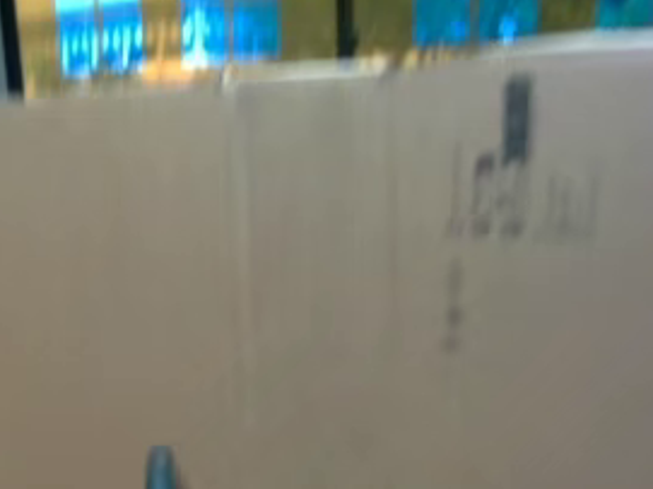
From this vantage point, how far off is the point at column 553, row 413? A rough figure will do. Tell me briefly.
Close to 69cm.
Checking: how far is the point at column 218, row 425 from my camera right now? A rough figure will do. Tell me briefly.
The camera is 77cm from the point at column 218, row 425.
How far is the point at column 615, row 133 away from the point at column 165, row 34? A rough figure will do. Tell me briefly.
I'd say 231cm.
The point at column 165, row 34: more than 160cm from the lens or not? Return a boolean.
true
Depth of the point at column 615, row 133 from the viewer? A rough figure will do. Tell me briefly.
It's 64cm away.
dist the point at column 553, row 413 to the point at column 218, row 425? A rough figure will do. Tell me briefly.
It comes to 31cm.
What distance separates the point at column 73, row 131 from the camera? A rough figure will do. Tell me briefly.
Roughly 77cm from the viewpoint.
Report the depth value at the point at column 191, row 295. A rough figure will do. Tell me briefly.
Maybe 76cm.
